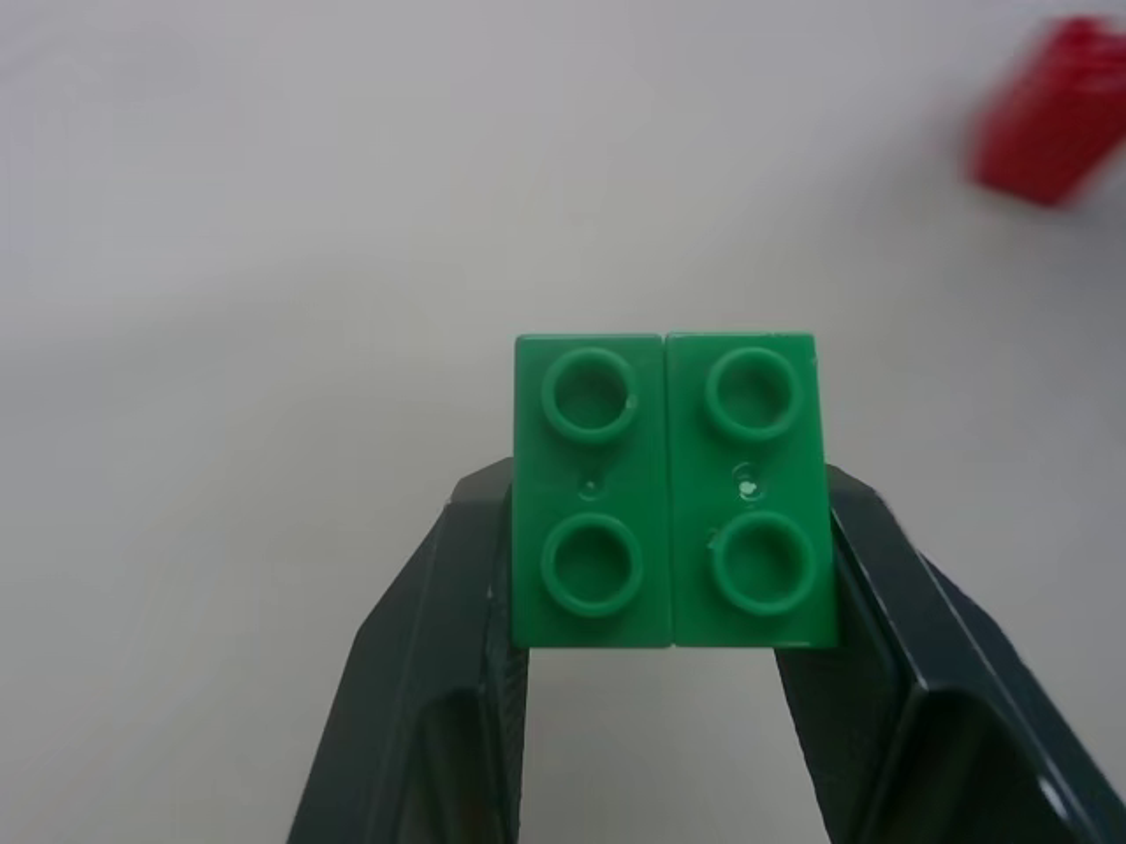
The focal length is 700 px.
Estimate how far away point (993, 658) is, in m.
0.060
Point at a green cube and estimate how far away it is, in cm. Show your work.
Pixel: (592, 461)
Edges: (592, 336), (592, 646)
Size in the image = 646 - 336 = 310 px
Real size ~ 3.3 cm
Depth = focal length * real size / size in the image = 700 * 3.3 / 310 = 7.5 cm
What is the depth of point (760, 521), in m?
0.070
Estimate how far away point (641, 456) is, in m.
0.074
